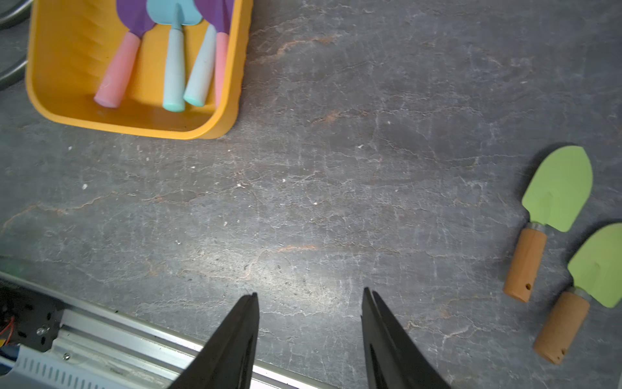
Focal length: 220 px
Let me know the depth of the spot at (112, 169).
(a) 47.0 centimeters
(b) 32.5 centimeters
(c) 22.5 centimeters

(b) 32.5 centimeters

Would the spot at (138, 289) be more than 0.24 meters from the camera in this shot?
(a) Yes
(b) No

(a) Yes

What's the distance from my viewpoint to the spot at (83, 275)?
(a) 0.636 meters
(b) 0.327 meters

(b) 0.327 meters

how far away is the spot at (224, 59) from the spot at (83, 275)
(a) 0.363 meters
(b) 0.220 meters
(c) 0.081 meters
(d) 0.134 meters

(a) 0.363 meters

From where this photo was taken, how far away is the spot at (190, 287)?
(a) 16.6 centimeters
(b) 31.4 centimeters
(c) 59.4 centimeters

(b) 31.4 centimeters

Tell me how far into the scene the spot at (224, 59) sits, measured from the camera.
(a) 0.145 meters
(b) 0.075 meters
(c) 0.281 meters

(c) 0.281 meters

